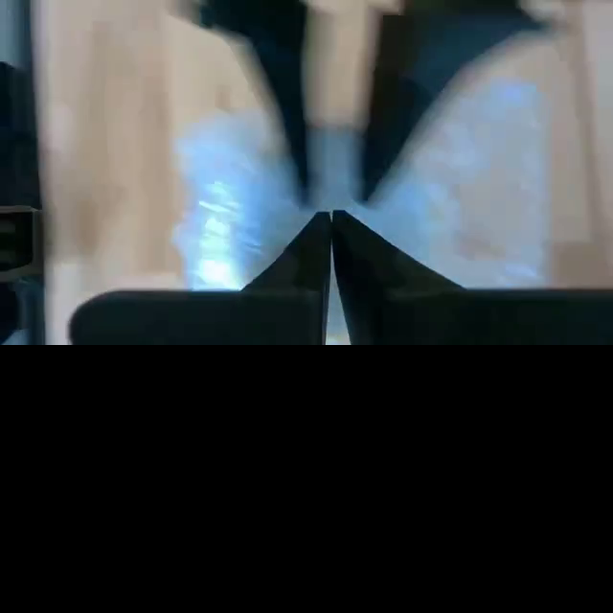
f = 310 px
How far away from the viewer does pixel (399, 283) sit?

5.9 cm

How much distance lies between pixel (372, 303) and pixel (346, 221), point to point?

3.0 cm

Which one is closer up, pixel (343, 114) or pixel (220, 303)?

pixel (220, 303)

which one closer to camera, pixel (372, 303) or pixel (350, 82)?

pixel (372, 303)

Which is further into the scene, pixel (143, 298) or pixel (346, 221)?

pixel (346, 221)

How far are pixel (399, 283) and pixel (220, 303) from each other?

3.8 cm

